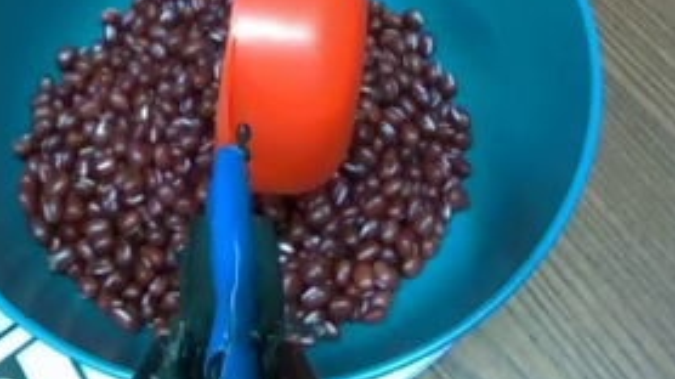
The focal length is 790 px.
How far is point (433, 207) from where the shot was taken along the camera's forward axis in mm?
234

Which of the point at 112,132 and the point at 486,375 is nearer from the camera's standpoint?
the point at 112,132

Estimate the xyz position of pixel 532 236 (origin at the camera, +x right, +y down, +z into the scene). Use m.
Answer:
(0.042, 0.010, 0.179)

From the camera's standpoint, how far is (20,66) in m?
0.22

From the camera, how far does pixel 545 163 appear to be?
0.20 m

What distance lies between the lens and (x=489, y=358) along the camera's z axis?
0.884 feet

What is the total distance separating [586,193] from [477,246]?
0.307ft

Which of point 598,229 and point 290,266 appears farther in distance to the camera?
point 598,229

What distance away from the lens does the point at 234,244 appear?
9.9cm

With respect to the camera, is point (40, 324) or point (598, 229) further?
point (598, 229)

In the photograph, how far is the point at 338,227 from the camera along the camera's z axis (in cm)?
22.3

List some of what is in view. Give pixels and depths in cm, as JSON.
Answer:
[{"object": "scoop", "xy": [295, 57], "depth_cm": 15.8}]

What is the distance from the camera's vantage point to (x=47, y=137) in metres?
0.22

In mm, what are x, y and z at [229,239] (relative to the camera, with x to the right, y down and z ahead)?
(-14, 6, 100)

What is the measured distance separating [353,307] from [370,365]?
0.05 m

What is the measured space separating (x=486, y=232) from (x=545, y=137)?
30 mm

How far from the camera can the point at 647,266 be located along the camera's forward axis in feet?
0.93

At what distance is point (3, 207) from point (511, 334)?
0.17 metres
